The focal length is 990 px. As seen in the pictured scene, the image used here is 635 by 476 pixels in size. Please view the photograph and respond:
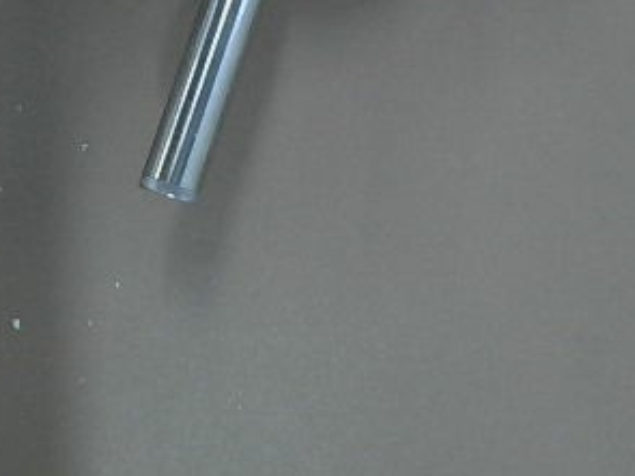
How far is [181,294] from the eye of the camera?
356mm

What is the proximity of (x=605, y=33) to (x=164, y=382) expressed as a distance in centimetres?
20.1

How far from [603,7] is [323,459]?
19.1cm

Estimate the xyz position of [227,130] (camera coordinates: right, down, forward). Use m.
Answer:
(-0.032, -0.038, 0.349)

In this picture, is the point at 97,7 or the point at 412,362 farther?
the point at 412,362

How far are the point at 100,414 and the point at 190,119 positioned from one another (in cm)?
12.4

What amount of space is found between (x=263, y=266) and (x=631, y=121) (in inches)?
5.62

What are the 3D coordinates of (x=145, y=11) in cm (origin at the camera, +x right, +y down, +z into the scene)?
(-6.0, -7.9, 34.1)

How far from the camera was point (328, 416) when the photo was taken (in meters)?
0.36

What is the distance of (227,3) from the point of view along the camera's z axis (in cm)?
29.3

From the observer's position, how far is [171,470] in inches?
14.33

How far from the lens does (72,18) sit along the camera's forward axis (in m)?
0.34

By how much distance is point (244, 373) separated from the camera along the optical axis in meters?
0.36

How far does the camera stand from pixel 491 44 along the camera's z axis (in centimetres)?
35.1

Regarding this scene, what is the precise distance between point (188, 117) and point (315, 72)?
7.1cm

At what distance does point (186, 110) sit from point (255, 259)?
7.9 cm

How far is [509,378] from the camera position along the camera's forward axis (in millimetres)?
368

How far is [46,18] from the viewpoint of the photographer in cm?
34.0

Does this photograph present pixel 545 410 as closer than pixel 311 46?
No

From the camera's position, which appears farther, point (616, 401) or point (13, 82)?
point (616, 401)

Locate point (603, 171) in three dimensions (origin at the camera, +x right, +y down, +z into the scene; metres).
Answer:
(0.104, -0.024, 0.360)
